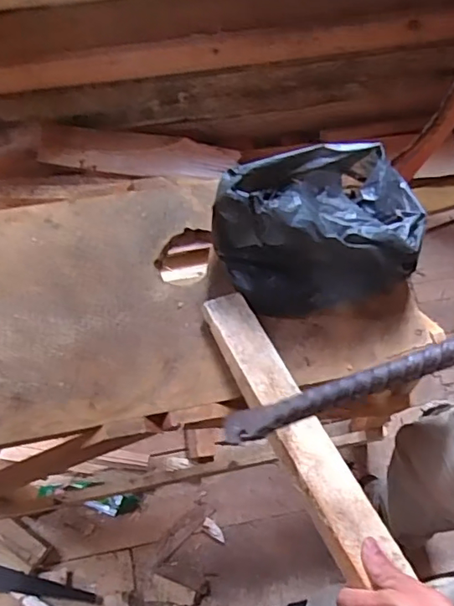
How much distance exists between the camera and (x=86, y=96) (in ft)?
3.964

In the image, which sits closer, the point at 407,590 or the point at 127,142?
the point at 407,590

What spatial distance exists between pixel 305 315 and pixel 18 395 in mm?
341

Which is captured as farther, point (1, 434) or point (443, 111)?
point (443, 111)

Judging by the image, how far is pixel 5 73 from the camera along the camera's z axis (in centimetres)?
111.8

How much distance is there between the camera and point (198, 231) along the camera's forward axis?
69.6 centimetres

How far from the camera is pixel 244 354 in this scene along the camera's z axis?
1.900 ft

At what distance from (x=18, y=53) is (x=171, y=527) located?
101.0 centimetres

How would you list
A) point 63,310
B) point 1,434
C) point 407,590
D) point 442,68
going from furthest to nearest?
point 442,68 → point 63,310 → point 1,434 → point 407,590

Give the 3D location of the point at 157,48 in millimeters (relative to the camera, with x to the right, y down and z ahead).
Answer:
(-143, -529, 1132)

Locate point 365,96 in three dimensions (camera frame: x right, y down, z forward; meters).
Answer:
(0.354, -0.524, 1.361)

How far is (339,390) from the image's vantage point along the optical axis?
1.489 feet

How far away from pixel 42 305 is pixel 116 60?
0.714 m

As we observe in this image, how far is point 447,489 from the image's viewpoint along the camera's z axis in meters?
0.681

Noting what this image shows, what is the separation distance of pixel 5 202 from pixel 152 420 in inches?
29.56

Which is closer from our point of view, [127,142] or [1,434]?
[1,434]

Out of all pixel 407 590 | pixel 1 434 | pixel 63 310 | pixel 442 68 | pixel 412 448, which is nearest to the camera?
pixel 407 590

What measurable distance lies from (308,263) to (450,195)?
97.4 centimetres

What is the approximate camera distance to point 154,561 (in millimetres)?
1090

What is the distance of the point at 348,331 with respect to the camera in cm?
63.7

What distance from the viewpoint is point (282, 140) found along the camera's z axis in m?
1.459

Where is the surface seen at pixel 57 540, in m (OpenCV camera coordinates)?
(-0.346, 0.486, 1.085)

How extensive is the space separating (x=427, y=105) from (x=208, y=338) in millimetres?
1105
